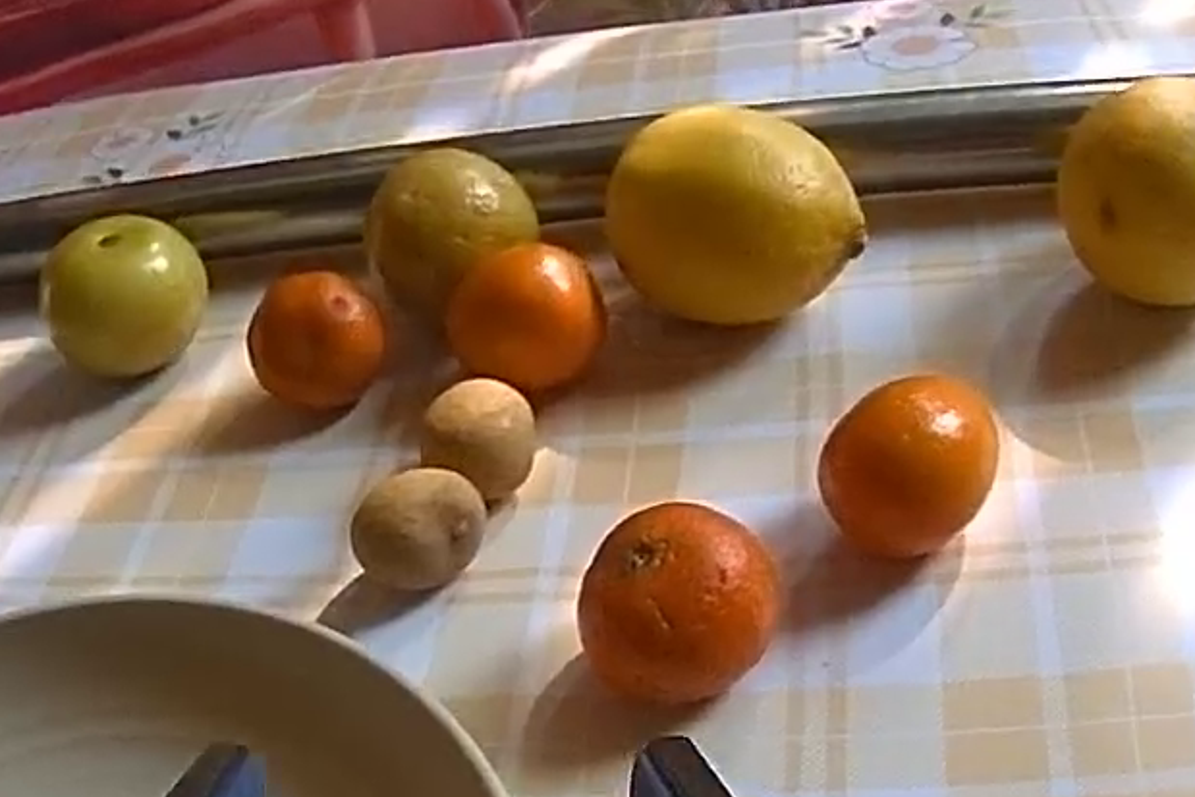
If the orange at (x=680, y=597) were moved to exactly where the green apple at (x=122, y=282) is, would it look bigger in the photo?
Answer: No
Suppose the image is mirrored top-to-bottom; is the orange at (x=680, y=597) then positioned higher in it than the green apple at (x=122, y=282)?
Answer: Yes
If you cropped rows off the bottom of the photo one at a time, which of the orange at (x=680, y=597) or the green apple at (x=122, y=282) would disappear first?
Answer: The orange
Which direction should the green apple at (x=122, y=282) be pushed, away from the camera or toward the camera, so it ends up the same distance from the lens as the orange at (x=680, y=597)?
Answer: Toward the camera
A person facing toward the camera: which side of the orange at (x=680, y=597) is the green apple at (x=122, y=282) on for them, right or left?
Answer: Right
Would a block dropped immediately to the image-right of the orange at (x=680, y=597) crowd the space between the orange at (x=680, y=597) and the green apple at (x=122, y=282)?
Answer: No
